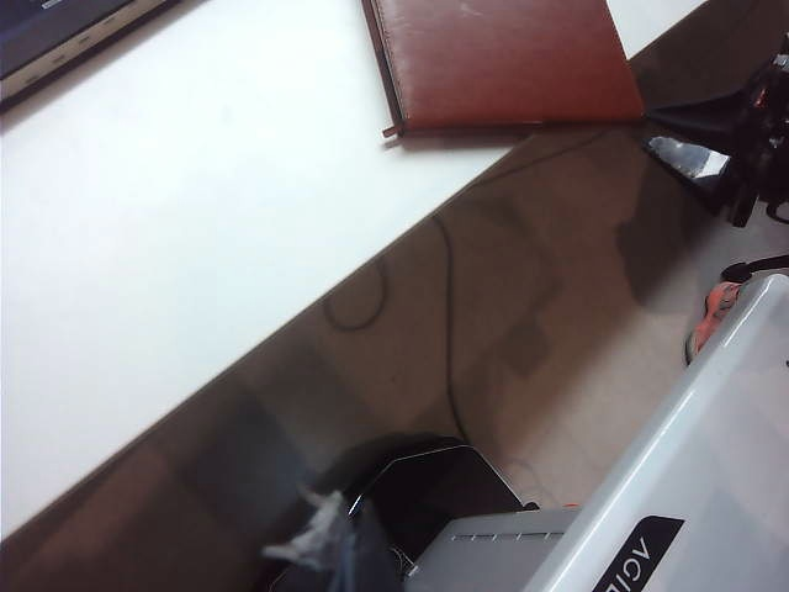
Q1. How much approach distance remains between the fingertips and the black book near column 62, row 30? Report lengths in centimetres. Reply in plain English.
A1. Depth-wise, along the approach, the black book near column 62, row 30 lies in front of the fingers by 27.6 cm.

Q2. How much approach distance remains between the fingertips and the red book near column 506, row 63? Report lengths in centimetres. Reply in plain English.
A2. Depth-wise, along the approach, the red book near column 506, row 63 lies in front of the fingers by 39.1 cm.

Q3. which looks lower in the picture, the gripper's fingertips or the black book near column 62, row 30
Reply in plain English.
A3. The gripper's fingertips are lower in the picture.

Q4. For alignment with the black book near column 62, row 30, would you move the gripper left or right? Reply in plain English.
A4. With the gripper as reference, the black book near column 62, row 30 sits to the left.

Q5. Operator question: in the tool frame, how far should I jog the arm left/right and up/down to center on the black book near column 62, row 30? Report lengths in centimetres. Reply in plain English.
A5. To center the black book near column 62, row 30 on the tool axis, the gripper moves 18.3 cm left and 5.9 cm up.

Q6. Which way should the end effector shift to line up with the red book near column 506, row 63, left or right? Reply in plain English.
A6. Compared with the jaws, the red book near column 506, row 63 is off to the right.

